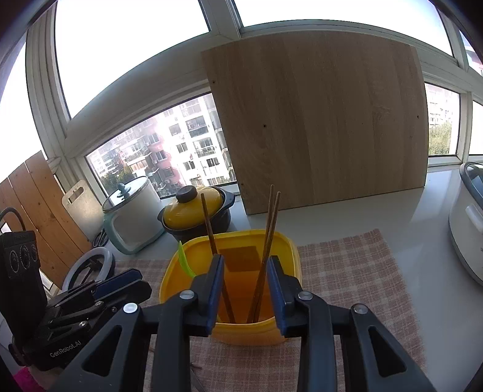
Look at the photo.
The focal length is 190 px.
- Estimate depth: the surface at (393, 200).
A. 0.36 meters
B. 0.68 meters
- A
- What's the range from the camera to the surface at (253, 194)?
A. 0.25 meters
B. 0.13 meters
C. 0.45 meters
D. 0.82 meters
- C
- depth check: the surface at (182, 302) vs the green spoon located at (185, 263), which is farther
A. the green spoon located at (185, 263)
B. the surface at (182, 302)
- A
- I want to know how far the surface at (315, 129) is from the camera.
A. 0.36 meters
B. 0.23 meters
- A
